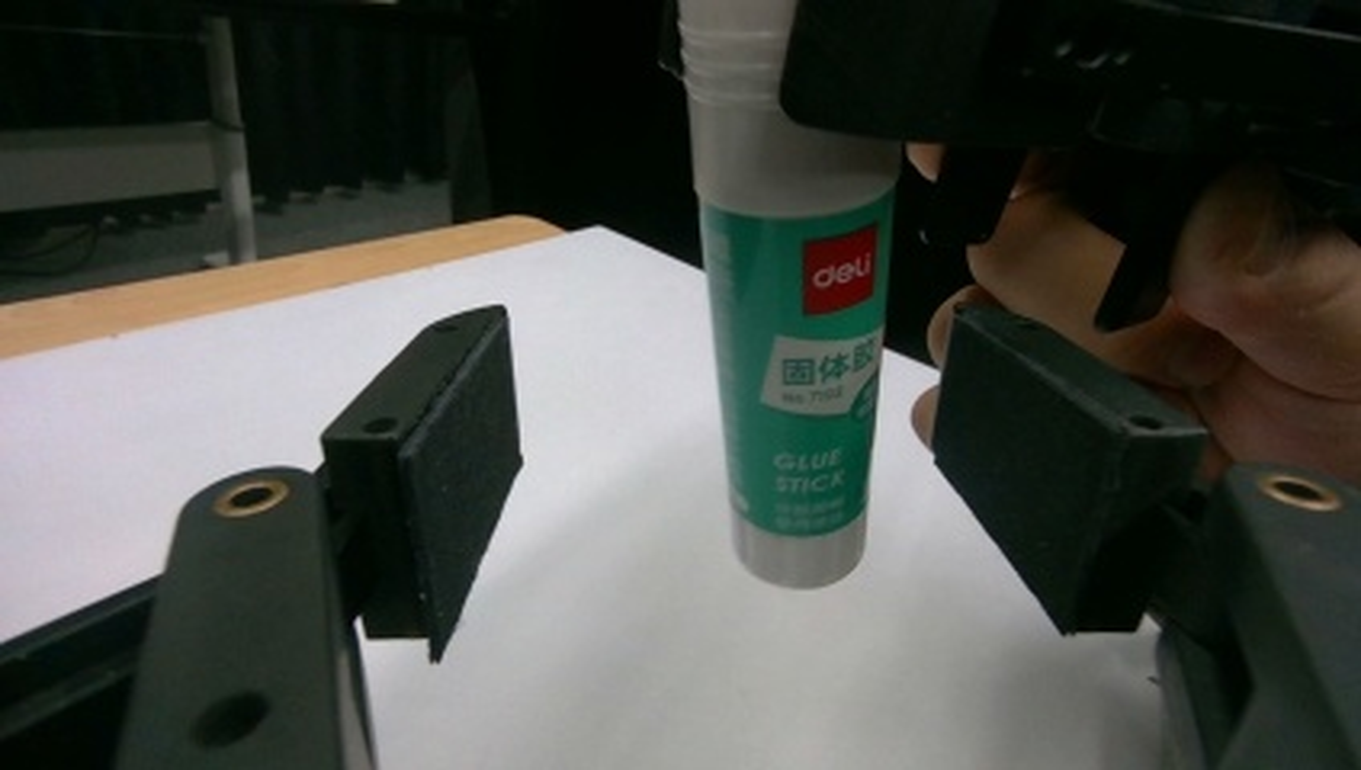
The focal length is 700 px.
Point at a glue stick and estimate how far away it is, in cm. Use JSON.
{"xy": [797, 335], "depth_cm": 9.4}
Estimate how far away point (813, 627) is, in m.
0.28
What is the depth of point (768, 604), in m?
0.29
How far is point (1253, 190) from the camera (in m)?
0.09
